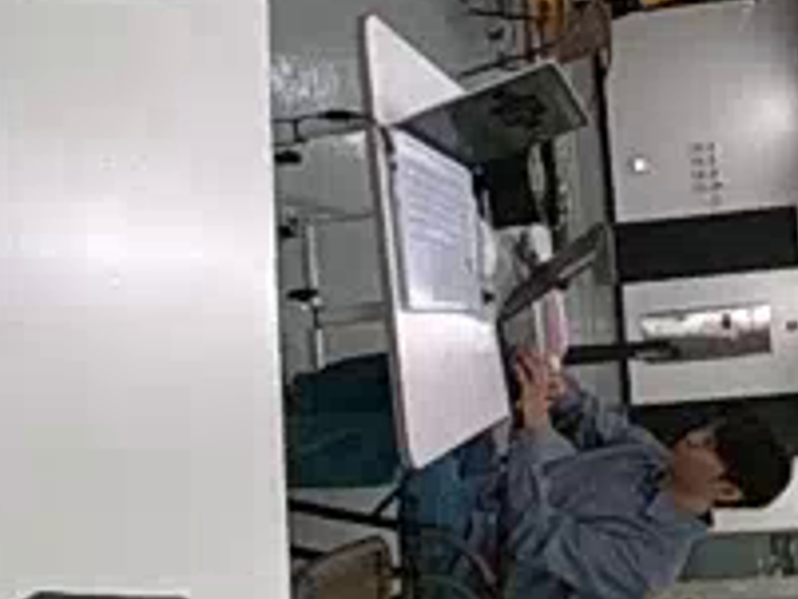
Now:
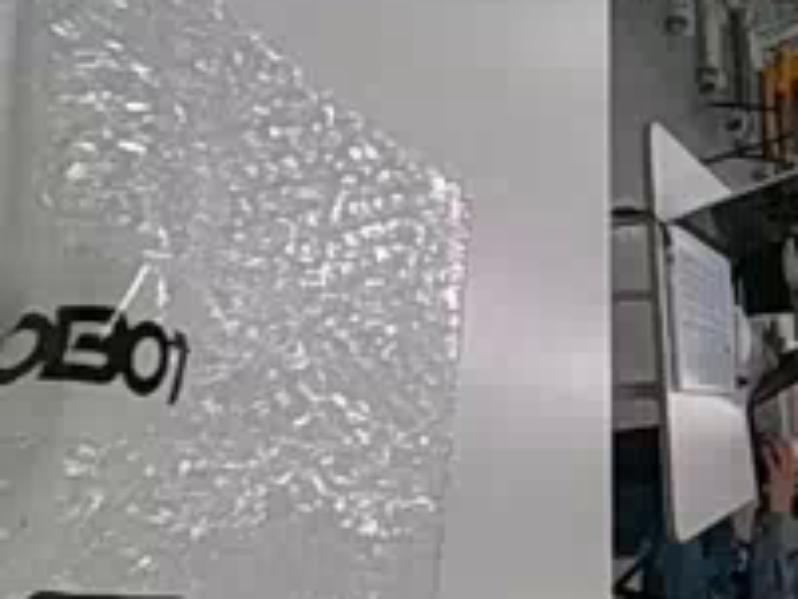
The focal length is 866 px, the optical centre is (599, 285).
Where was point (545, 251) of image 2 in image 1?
[158, 145]
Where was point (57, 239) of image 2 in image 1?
out of view
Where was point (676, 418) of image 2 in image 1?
[407, 338]
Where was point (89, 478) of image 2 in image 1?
out of view
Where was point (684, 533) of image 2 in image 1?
[422, 457]
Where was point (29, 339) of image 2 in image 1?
out of view
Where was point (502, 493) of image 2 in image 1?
[88, 447]
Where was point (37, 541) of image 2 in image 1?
out of view
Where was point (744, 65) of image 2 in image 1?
out of view
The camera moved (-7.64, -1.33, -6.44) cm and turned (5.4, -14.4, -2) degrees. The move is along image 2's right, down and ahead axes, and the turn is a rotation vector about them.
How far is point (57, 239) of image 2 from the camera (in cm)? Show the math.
Same point in image 1: out of view, so can't triangulate
Depth ≈ 23.3 cm
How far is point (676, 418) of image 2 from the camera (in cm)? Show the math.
Same point in image 1: (407, 338)
Lens distortion: small
Without the rotation = (407, 338) rotated by (-5.4, 14.4, 2) degrees = (624, 416)
Parallax in x = 624 − 676 = -52 px
Pixels from centre = 624 − 599 = 25 px
Depth = (focal length × move right − pixels from centre × move ahead) ÷ parallax = (866 × (-7.64) − 25 × (-6.44)) ÷ (-52) = (-6616.24 − (-161)) ÷ (-52) = -6455.24 ÷ (-52) = 124.1 cm
